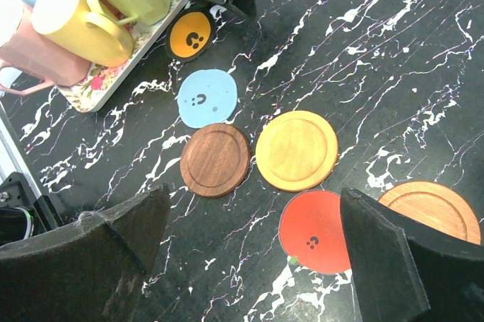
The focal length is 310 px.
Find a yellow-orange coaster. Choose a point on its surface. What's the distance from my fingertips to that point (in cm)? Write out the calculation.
Where the fingertips would meet: at (252, 193), depth ≈ 14.9 cm
Yellow-orange coaster: at (297, 142), depth ≈ 33.0 cm
Forward = object depth - fingertip depth = 33.0 - 14.9 = 18.1 cm
Right of the fingertips ≈ 3.9 cm
Down from the fingertips ≈ -3.3 cm
Straight-line distance = √(forward² + right² + down²) = √(18.1² + 3.9² + (-3.3)²) = 18.8 cm
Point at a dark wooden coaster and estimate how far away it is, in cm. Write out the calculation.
Pixel: (216, 154)
Edge pixels: (194, 192), (236, 129)
Size in the image = √((236 - 194)² + (192 - 129)²) = 76 px
Real size ≈ 8.8 cm
Depth = focal length · real size / size in the image = 310 · 8.8 / 76 = 35.9 cm
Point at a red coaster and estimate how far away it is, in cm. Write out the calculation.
Pixel: (310, 231)
Edge pixels: (305, 192), (318, 272)
Size in the image = √((318 - 305)² + (272 - 192)²) = 81 px
Real size ≈ 7.8 cm
Depth = focal length · real size / size in the image = 310 · 7.8 / 81 = 29.9 cm
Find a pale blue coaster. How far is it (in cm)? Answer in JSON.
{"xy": [206, 99], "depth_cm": 39.2}
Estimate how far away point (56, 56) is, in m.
0.432
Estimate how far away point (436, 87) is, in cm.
30.6
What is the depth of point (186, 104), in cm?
40.0
